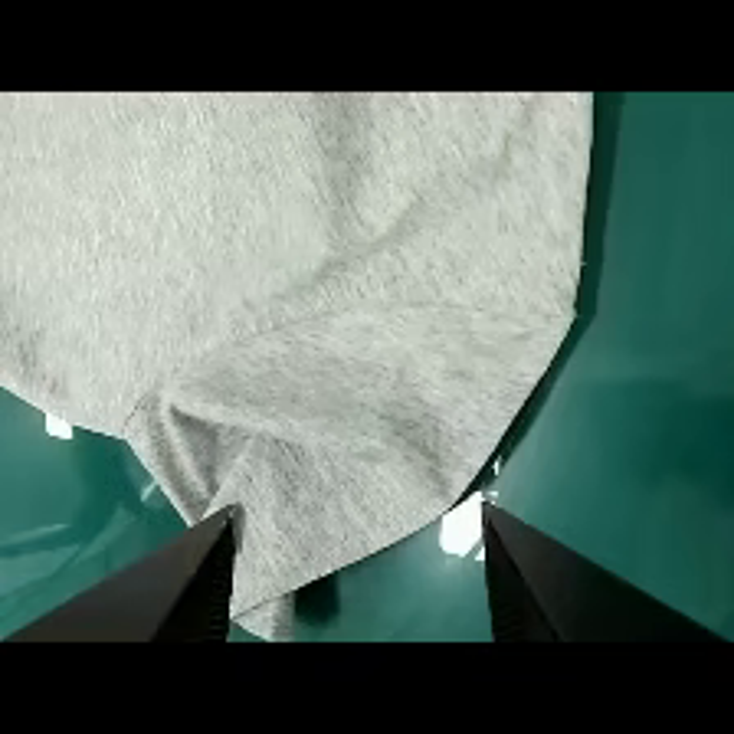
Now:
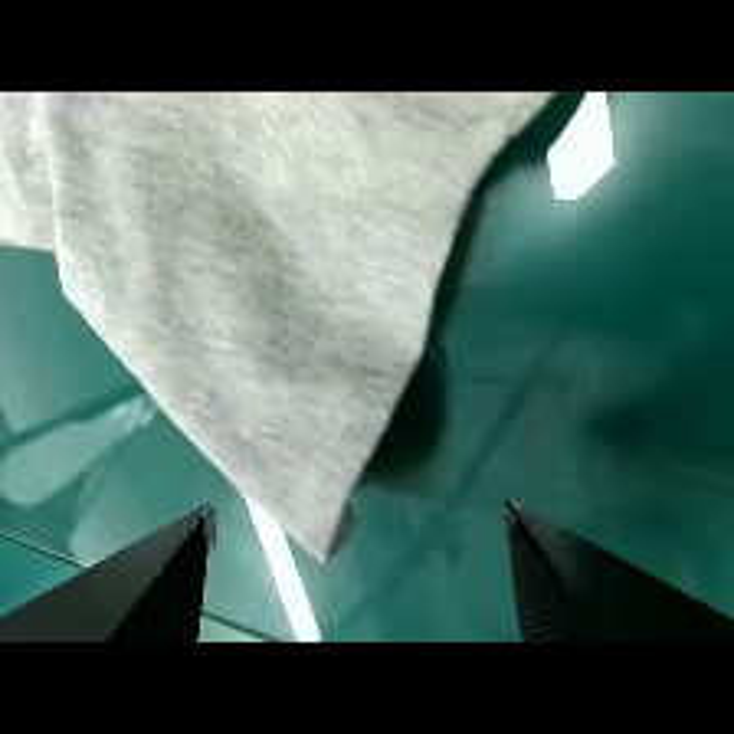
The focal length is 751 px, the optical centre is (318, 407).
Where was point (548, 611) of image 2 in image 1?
on the gripper
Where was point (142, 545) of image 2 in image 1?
on the gripper
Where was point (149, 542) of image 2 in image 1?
on the gripper
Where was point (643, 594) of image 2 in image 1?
on the gripper
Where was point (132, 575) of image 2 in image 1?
on the gripper
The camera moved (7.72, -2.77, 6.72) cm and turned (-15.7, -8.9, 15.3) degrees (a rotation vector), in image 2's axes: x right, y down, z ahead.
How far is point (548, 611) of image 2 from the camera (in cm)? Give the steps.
Same point in image 1: it moves with the camera, so can't triangulate
Estimated depth ≈ 14.3 cm
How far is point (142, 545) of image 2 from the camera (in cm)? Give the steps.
Same point in image 1: it moves with the camera, so can't triangulate
Estimated depth ≈ 14.0 cm
